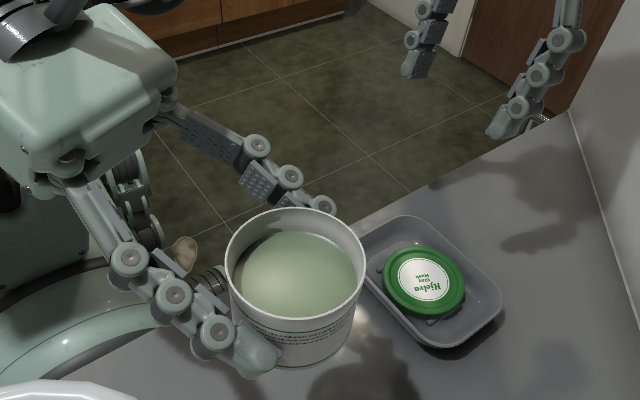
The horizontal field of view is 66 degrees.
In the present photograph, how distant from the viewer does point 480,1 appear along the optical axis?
2152mm

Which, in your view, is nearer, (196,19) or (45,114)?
(45,114)

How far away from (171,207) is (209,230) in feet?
0.53

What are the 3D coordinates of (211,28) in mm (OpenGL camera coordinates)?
(-483, 764, -2193)

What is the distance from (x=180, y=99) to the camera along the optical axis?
198.7cm

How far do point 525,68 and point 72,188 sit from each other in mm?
2200

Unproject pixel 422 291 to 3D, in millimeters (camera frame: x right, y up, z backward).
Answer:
(85, -76, -409)

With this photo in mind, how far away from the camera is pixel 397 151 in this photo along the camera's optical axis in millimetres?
1851

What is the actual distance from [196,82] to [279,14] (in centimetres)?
58.9

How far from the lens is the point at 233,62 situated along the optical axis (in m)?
2.20

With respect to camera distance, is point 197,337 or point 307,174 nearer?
point 197,337

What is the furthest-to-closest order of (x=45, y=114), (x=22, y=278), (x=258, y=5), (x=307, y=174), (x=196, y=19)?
1. (x=258, y=5)
2. (x=196, y=19)
3. (x=307, y=174)
4. (x=22, y=278)
5. (x=45, y=114)

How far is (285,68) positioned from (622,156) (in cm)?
184.7

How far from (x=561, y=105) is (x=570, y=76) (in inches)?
5.05

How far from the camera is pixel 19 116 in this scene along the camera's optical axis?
19.7cm

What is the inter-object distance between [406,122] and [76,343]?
5.264 ft

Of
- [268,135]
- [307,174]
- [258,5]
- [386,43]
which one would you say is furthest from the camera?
[386,43]

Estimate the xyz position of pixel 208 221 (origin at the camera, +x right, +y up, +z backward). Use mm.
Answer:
(-352, -68, -1554)

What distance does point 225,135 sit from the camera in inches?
10.01

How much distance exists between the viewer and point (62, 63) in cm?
21.6

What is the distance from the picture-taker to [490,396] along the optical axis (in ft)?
1.21

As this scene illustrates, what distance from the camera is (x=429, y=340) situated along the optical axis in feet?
1.22

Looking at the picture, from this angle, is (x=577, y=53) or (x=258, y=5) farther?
(x=258, y=5)
